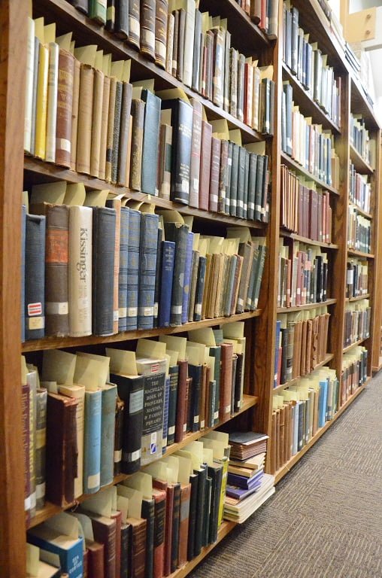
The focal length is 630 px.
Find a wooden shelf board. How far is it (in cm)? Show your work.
Pixel: (103, 185)
Edges: (24, 165), (263, 228)
Apparent span = sqrt((263 - 24)^2 + (228 - 165)^2) = 247 px
True span ≈ 49.6 cm
Depth = focal length * true span / apparent span = 630 * 49.6 / 247 = 126.5 cm
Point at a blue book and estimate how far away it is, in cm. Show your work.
Pixel: (22, 271)
Edges: (22, 205), (22, 342)
Apparent span = 342 - 205 = 137 px
True span ≈ 24.3 cm
Depth = focal length * true span / apparent span = 630 * 24.3 / 137 = 111.7 cm
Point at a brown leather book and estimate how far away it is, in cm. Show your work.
Pixel: (56, 267)
Edges: (53, 205), (58, 336)
Apparent span = sqrt((58 - 53)^2 + (336 - 205)^2) = 131 px
True span ≈ 24.7 cm
Depth = focal length * true span / apparent span = 630 * 24.7 / 131 = 118.8 cm
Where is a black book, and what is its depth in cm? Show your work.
Pixel: (104, 270)
Edges: (102, 335), (104, 207)
Apparent span = sqrt((104 - 102)^2 + (335 - 207)^2) = 128 px
True span ≈ 25.5 cm
Depth = focal length * true span / apparent span = 630 * 25.5 / 128 = 125.5 cm
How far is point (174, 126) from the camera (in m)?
1.491
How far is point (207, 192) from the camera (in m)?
1.640
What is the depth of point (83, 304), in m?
1.226
